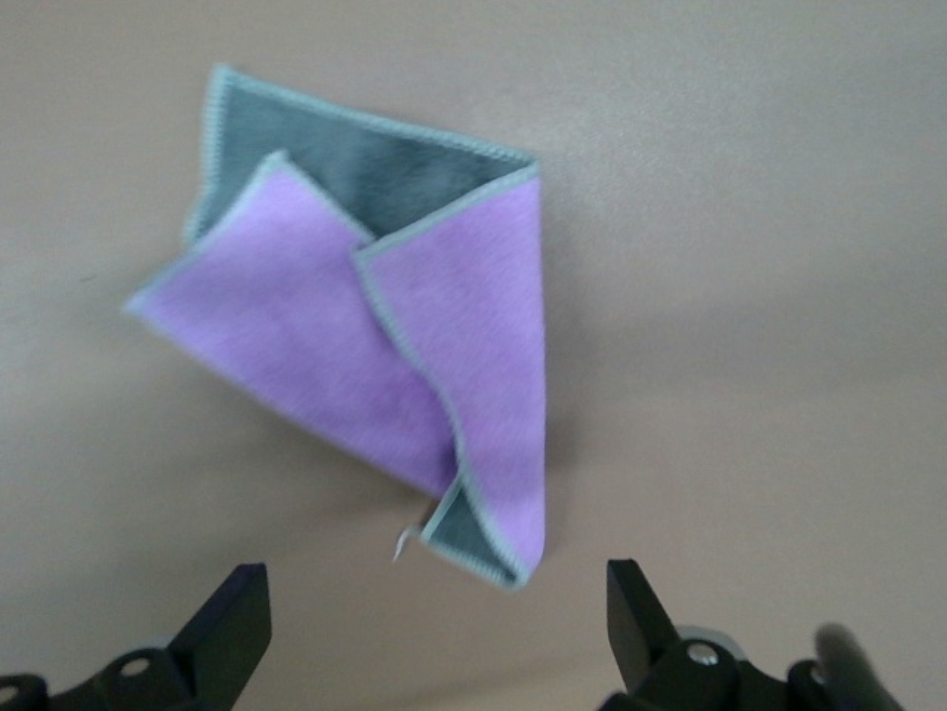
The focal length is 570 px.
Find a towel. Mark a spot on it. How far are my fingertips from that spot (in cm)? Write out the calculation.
Where the fingertips would meet: at (439, 566), depth ≈ 16.4 cm
Towel: at (357, 282), depth ≈ 25.9 cm
Ahead = object depth - fingertip depth = 25.9 - 16.4 = 9.5 cm
Right of the fingertips ≈ -4.3 cm
Down from the fingertips ≈ -9.4 cm
Straight-line distance = √(ahead² + right² + down²) = √(9.5² + (-4.3)² + (-9.4)²) = 14.0 cm
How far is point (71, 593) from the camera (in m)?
0.30
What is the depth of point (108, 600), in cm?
29.8
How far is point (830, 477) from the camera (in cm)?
29.2
